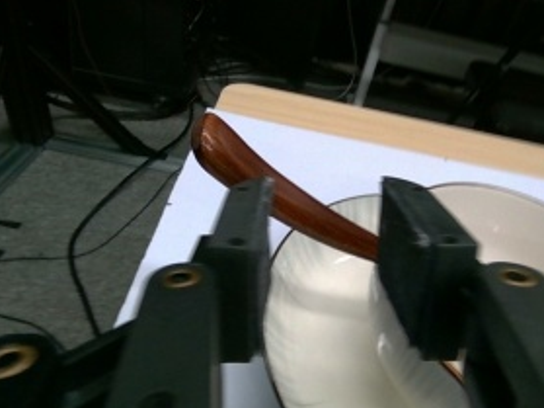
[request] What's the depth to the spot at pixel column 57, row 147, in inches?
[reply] 48.9 inches
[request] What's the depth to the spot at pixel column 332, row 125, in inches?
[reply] 15.3 inches
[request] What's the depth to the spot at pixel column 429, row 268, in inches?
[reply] 3.0 inches
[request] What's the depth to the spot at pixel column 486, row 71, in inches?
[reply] 44.2 inches
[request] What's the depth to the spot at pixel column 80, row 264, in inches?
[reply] 37.8 inches
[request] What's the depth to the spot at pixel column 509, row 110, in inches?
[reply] 38.8 inches
